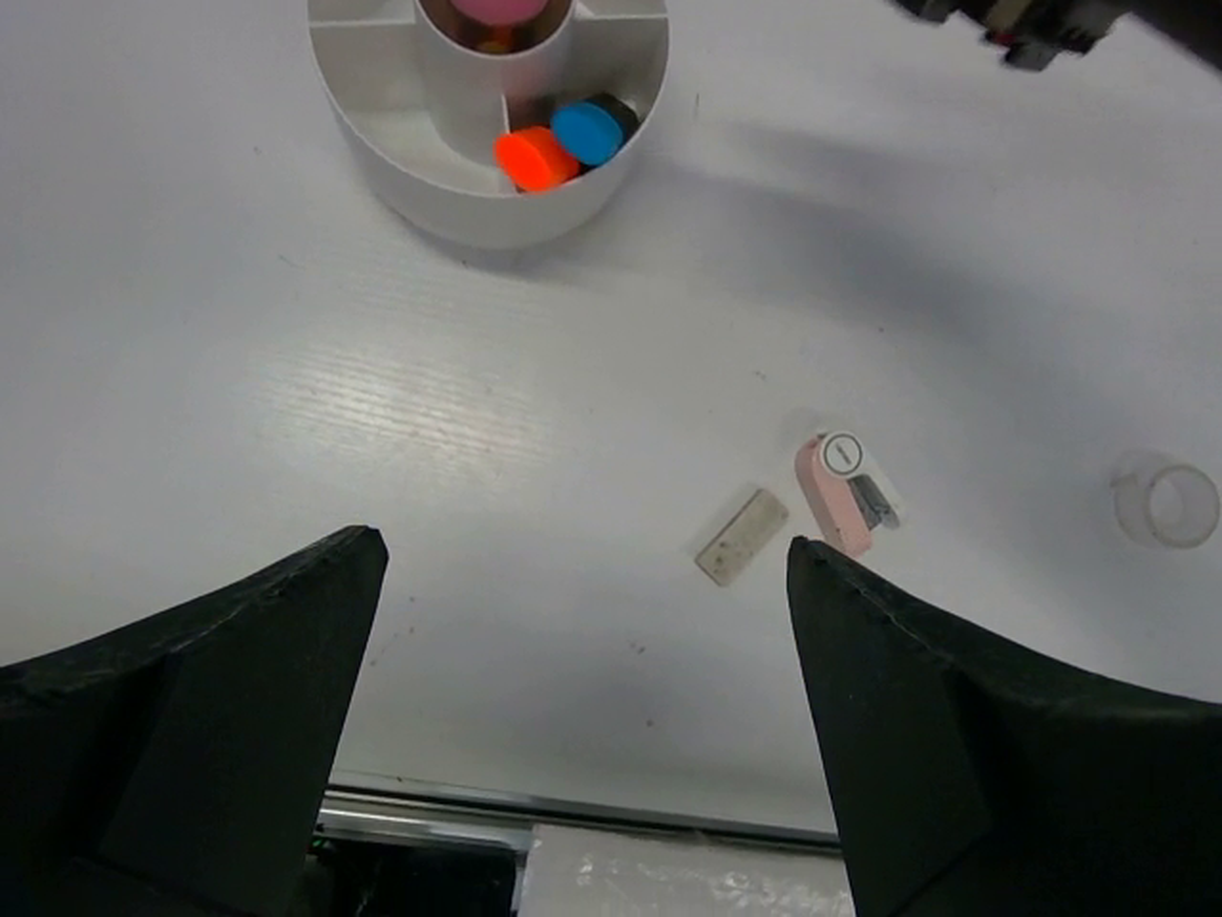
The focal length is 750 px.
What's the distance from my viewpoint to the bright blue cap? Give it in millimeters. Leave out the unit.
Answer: 293
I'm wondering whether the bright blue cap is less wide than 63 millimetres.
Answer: yes
